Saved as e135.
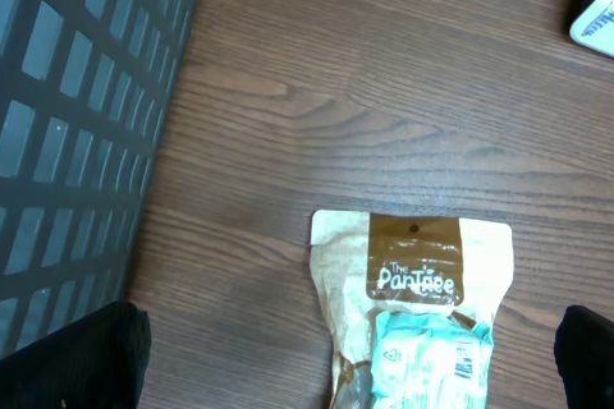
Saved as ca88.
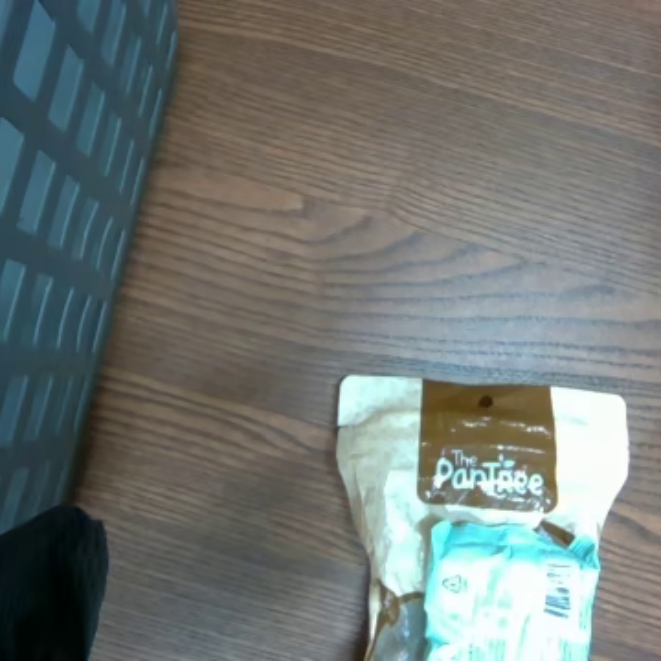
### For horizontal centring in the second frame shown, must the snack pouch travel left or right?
Left

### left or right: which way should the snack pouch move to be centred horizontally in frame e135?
Left

